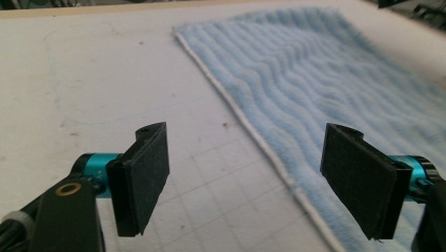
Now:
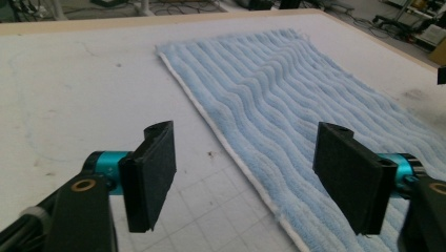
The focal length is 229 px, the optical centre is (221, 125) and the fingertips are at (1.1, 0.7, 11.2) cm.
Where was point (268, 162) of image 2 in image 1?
[286, 136]
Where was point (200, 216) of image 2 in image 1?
[211, 181]
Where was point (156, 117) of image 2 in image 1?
[173, 89]
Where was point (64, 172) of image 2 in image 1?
[86, 133]
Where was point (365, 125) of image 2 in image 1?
[395, 106]
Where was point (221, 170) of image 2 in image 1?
[235, 140]
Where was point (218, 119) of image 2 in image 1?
[235, 94]
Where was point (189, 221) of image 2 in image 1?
[201, 184]
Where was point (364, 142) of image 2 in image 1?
[392, 123]
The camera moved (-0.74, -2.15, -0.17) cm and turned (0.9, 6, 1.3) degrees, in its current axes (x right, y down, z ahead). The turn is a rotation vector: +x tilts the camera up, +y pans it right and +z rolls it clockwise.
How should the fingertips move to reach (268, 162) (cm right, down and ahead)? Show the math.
In image 1: (286, 136)
Lens distortion: small
Without the rotation = (286, 136) rotated by (-0.9, -6, -1.3) degrees = (261, 138)
Parallax in y = 138 - 162 = -24 px
Pixels from centre = 138 - 125 = 13 px
Depth = (focal length * move down - pixels from centre * move ahead) / parallax = (229 * (-2.15) - 13 * (-0.17)) / (-24) = (-492.35 - (-2.21)) / (-24) = -490.14 / (-24) = 20.4 cm
Right of the camera = (x - centre x) * depth / focal length = (268 - 221) * 20.4 / 229 = 4.2 cm
Down from the camera = (y - centre y) * depth / focal length = (162 - 125) * 20.4 / 229 = 3.3 cm
Offset = (right, down, depth) - fingertips = (4.2, 3.3, 20.4) - (1.1, 0.7, 11.2) = (3.1, 2.6, 9.2) cm
Between the fingers? no
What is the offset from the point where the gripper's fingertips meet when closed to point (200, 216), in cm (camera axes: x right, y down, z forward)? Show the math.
In image 1: (211, 181)
Lens distortion: small
Without the rotation = (211, 181) rotated by (-0.9, -6, -1.3) degrees = (188, 186)
Parallax in y = 186 - 216 = -30 px
Pixels from centre = 186 - 125 = 61 px
Depth = (focal length * move down - pixels from centre * move ahead) / parallax = (229 * (-2.15) - 61 * (-0.17)) / (-30) = (-492.35 - (-10.37)) / (-30) = -481.98 / (-30) = 16.1 cm
Right of the camera = (x - centre x) * depth / focal length = (200 - 221) * 16.1 / 229 = -1.5 cm
Down from the camera = (y - centre y) * depth / focal length = (216 - 125) * 16.1 / 229 = 6.4 cm
Offset = (right, down, depth) - fingertips = (-1.5, 6.4, 16.1) - (1.1, 0.7, 11.2) = (-2.6, 5.7, 4.9) cm
Between the fingers? no
